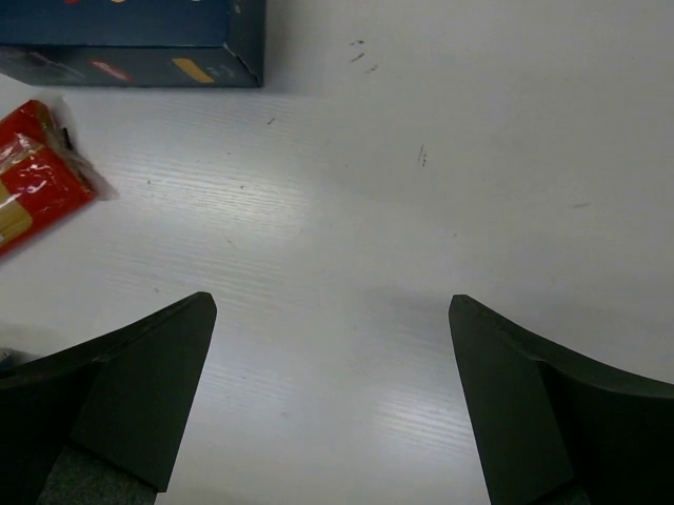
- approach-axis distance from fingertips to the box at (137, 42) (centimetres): 17
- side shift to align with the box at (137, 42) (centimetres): 12 left
